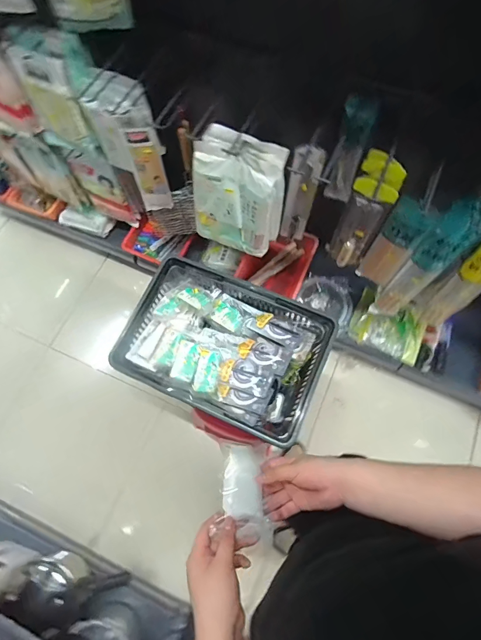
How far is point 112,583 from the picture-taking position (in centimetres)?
106.2

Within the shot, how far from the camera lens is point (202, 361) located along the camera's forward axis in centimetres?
77.4

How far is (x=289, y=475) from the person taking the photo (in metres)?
0.491

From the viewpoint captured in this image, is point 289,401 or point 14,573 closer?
point 289,401

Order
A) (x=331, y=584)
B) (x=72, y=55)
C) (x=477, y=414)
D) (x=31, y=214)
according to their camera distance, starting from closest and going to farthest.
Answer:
(x=331, y=584) → (x=72, y=55) → (x=477, y=414) → (x=31, y=214)

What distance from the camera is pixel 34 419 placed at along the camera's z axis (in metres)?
1.413

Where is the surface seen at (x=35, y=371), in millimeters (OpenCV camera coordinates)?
(-852, 215, 1436)

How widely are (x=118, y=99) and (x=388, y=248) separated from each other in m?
0.785

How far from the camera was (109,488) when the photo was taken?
144.6 centimetres

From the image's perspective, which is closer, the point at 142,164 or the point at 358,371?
the point at 142,164

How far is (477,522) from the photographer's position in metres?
0.377

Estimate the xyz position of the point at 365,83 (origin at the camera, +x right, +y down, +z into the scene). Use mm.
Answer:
(305, -576, 839)

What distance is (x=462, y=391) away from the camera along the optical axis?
124.5cm

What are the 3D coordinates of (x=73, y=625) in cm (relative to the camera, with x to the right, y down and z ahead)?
(-44.5, 81.3, 91.8)

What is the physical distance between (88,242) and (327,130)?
1.083m

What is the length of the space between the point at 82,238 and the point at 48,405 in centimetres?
73.1

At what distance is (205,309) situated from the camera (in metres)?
0.827

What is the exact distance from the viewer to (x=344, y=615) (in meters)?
0.343

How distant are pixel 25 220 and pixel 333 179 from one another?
1.341 meters

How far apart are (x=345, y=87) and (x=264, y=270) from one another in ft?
2.335

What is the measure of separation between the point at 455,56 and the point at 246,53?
57.2 centimetres

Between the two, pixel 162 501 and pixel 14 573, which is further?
pixel 162 501

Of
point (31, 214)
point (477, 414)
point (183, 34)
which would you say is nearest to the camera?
point (183, 34)
